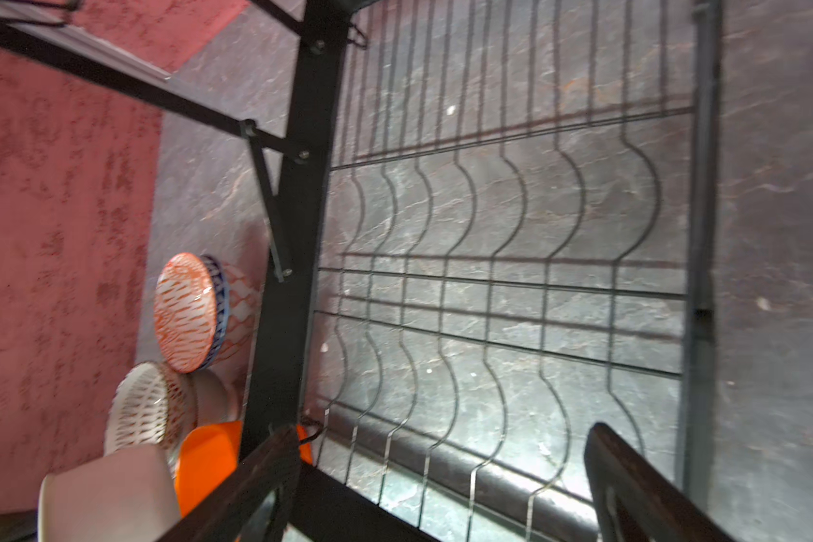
After spinning the image half a turn, is the black patterned bowl located at (140, 409) on the left-hand side?
=> no
Laying a cloth over one half of the frame, right or left, which half leaves the part of the red-orange patterned bowl located at (187, 311) uncovered?
=> right
